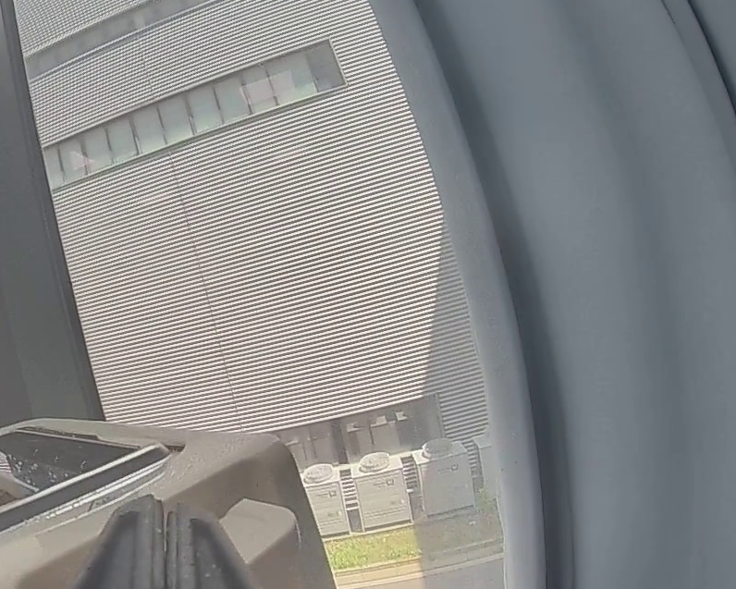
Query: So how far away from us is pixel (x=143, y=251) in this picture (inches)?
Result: 21.2 in
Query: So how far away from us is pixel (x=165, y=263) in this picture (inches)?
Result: 21.3 in
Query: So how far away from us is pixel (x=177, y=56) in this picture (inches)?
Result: 21.0 in
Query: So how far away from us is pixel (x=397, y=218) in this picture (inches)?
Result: 22.3 in
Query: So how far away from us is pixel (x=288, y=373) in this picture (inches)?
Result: 22.2 in
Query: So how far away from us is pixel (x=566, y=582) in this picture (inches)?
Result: 16.8 in
